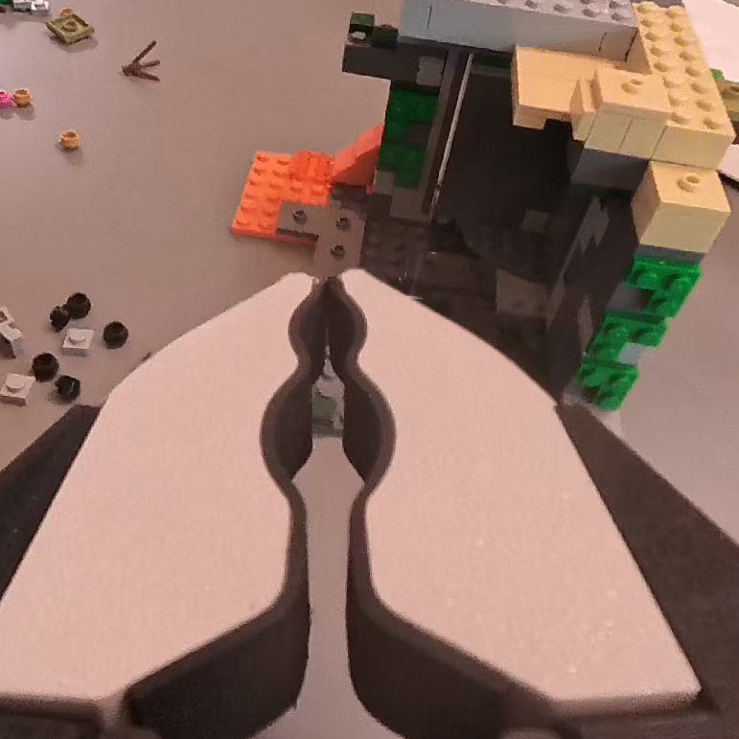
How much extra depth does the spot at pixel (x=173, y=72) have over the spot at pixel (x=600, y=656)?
273 mm

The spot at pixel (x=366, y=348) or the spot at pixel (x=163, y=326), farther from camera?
The spot at pixel (x=163, y=326)

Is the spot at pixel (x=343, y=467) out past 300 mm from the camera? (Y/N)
N

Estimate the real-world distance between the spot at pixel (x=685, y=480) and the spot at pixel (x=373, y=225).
134 mm

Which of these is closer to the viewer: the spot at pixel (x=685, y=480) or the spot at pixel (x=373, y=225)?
The spot at pixel (x=685, y=480)

